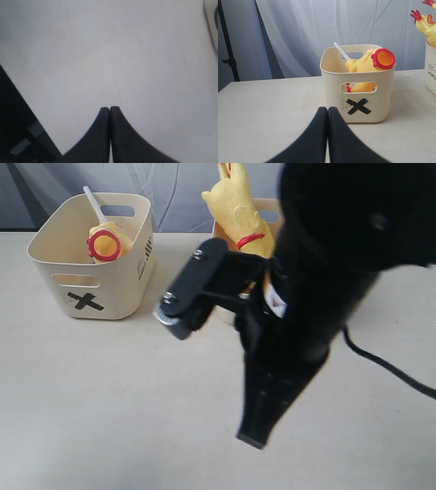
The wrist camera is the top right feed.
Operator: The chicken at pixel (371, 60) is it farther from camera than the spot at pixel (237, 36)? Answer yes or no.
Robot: No.
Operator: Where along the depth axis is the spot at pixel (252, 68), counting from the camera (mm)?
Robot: 993 millimetres.
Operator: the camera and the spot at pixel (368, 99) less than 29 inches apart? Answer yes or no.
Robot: Yes.
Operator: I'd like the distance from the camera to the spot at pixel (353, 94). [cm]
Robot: 39.0 centimetres or so.
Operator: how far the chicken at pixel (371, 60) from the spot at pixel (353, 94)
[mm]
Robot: roughly 95 millimetres
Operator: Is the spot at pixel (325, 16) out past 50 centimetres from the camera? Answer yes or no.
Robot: Yes.
